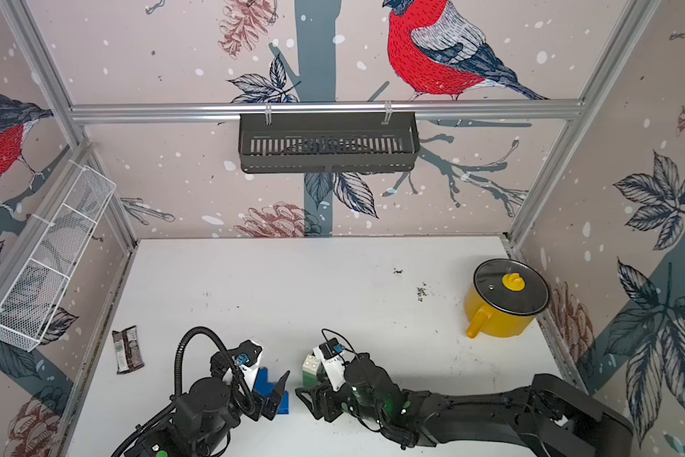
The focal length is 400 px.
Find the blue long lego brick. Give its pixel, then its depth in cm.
(284, 408), 87.0 cm
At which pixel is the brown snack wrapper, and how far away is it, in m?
(129, 356), 0.968 m
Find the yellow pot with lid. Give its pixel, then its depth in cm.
(505, 296), 94.6 cm
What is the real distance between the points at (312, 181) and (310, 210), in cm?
10.4
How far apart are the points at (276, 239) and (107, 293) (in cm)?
52.1
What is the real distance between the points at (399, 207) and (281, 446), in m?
0.74
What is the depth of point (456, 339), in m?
1.01
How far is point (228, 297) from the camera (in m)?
1.10
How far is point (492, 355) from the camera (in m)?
0.99
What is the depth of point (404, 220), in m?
1.22
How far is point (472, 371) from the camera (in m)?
0.96
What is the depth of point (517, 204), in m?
1.19
